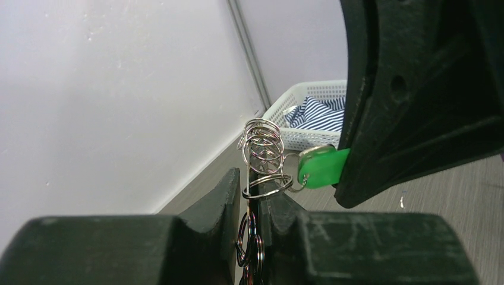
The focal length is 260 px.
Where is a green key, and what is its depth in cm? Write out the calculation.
Position in the image: (323, 160)
Edges: (298, 166), (343, 166)
Apparent size = 343 - 298 = 45 px
Actual size ≈ 2.3 cm
Distance from the camera = focal length × actual size / apparent size = 260 × 2.3 / 45 = 13.3 cm
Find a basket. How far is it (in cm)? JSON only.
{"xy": [299, 139], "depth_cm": 67.7}
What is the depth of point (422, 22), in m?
0.068
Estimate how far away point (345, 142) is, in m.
0.127
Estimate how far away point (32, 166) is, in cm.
53.6
